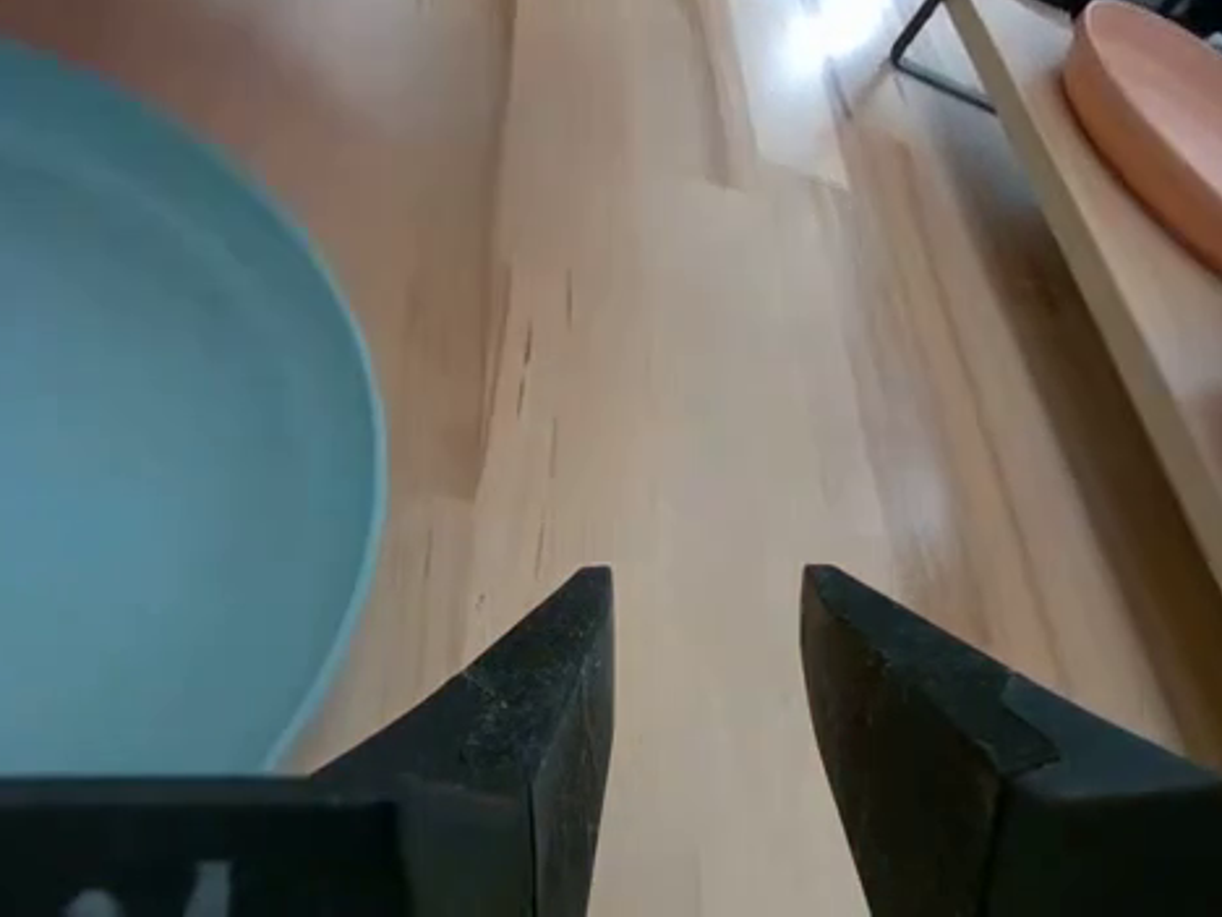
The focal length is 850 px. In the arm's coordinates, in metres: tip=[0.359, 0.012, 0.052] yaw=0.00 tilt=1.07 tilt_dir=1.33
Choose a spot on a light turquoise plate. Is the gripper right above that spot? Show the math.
Light turquoise plate: at (100, 445)
Going straight down, the gripper lands at: (551, 752)
Error right in the image ≈ -0.090 m
Error up in the image ≈ 0.042 m
Image right, in the arm's axes = (cos(yaw), sin(yaw)) = (cos(0.00), sin(0.00)) = (1.000, 0.000)
Image up, in the arm's axes = (-sin(yaw), cos(yaw)) = (0.000, 1.000)
Move = error right · image right + error up · image up = -0.090 · (1.000, 0.000) + 0.042 · (0.000, 1.000) = (-0.090, 0.042) m
New position = tip + move = (0.359, 0.012) + (-0.090, 0.042) = (0.269, 0.054) m
Length of the move = √((-0.090)² + 0.042²) = 0.099 m
Lined up (within 0.02 m)? 0.099 ≥ 0.02, so no
